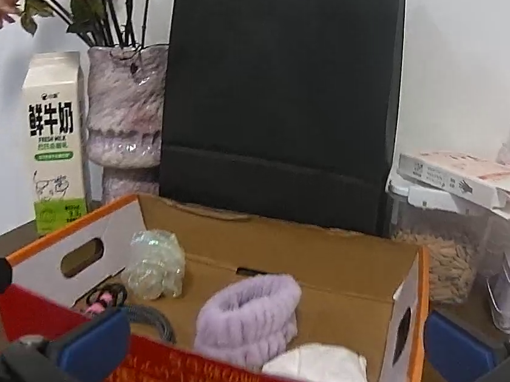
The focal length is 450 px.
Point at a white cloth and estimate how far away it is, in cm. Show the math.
Pixel: (319, 364)
Opposite edges: (280, 354), (366, 374)
Size in pixels = √((366 - 280)² + (374 - 354)²) = 88 px
Real size ≈ 6.9 cm
Depth = focal length × real size / size in pixels = 450 × 6.9 / 88 = 35.3 cm
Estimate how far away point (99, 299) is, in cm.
38.2
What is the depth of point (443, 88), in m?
0.489
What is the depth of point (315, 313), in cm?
43.0
